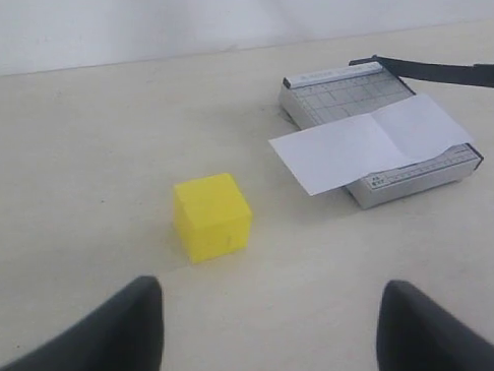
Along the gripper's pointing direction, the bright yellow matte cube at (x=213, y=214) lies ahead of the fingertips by 13.3 in.
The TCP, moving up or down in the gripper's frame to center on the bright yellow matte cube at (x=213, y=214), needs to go 4.3 in down.
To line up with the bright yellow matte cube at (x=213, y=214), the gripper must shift left.
